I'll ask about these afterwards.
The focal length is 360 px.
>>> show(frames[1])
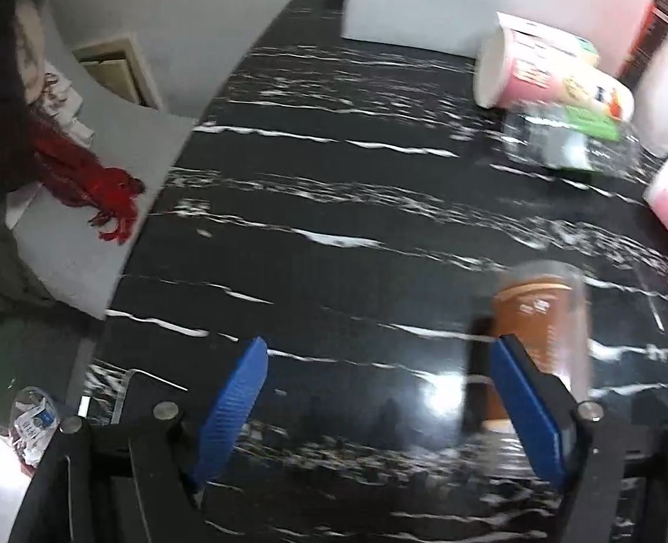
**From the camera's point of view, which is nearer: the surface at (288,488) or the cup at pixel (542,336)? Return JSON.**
{"value": "cup at pixel (542,336)"}

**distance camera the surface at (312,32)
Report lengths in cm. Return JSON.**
{"value_cm": 39.2}

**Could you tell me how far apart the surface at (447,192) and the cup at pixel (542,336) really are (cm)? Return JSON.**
{"value_cm": 14.8}

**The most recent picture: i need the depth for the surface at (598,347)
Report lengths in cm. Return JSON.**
{"value_cm": 20.8}

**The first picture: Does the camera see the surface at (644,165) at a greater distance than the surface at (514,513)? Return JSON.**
{"value": true}

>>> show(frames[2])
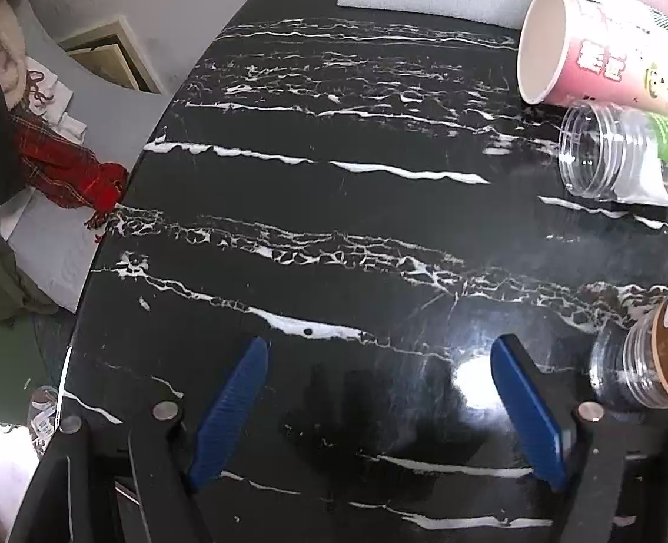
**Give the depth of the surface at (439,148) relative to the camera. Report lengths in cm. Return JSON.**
{"value_cm": 20.5}

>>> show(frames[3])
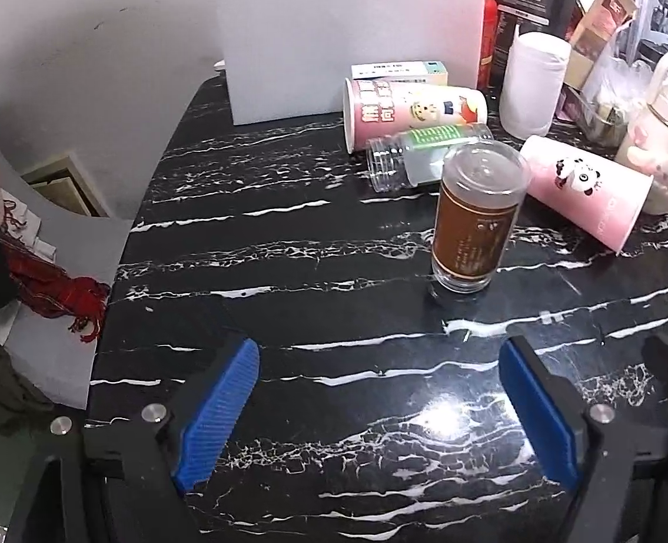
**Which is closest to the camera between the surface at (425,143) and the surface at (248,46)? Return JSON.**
{"value": "surface at (425,143)"}

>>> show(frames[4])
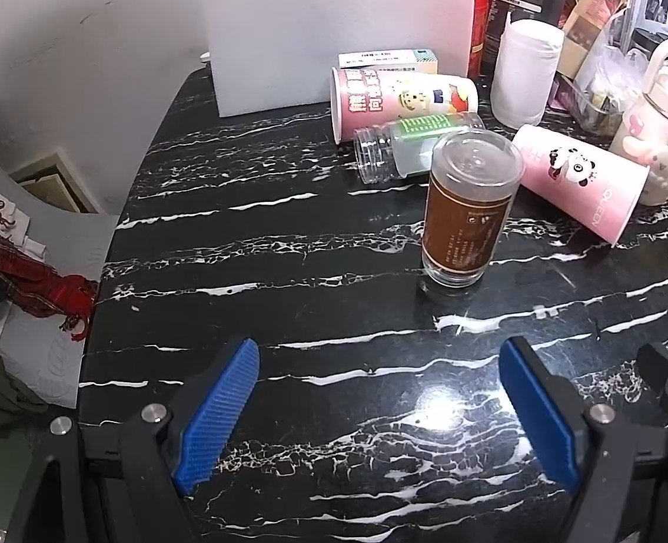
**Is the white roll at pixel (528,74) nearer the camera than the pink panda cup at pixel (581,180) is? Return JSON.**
{"value": false}

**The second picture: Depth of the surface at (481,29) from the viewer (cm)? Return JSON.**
{"value_cm": 24.3}

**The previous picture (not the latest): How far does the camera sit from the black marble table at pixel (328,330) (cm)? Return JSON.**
{"value_cm": 29.4}

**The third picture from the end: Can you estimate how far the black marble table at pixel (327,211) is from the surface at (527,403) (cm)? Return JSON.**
{"value_cm": 14.8}

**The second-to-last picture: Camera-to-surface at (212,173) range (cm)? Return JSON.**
{"value_cm": 43.2}

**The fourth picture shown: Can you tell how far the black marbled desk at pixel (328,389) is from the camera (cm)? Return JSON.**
{"value_cm": 25.8}

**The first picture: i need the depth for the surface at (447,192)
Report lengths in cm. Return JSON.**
{"value_cm": 27.2}

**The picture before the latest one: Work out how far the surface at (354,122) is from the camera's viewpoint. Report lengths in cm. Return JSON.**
{"value_cm": 35.6}

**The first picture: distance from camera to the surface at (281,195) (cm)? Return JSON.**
{"value_cm": 27.7}

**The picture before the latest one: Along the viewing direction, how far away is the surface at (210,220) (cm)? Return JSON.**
{"value_cm": 38.3}

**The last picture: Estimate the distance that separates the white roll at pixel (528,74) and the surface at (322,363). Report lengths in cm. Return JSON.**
{"value_cm": 37.8}

